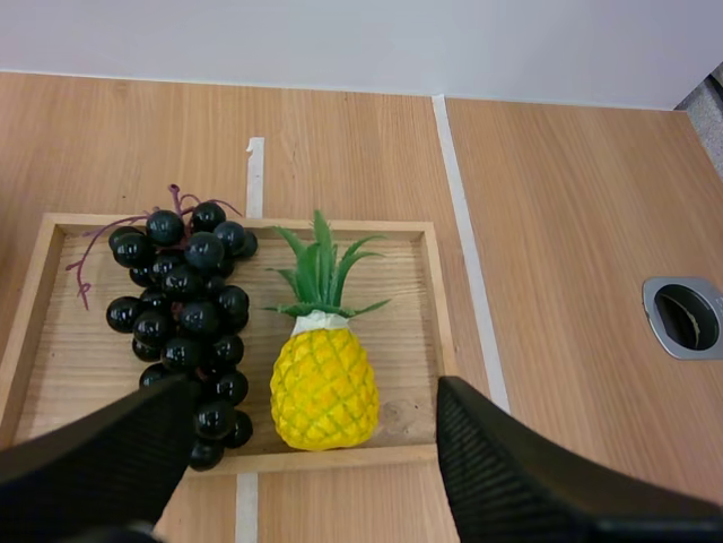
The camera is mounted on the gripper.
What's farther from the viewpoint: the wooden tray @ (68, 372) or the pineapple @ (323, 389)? It would be the wooden tray.
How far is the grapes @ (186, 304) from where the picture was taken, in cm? About 23.6 centimetres.
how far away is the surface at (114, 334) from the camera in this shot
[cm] It's roughly 27.1 centimetres from the lens.
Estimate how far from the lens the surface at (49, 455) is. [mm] I'd estimate 68 millimetres.
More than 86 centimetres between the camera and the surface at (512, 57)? No
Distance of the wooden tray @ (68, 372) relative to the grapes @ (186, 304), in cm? That's roughly 9.4 centimetres.
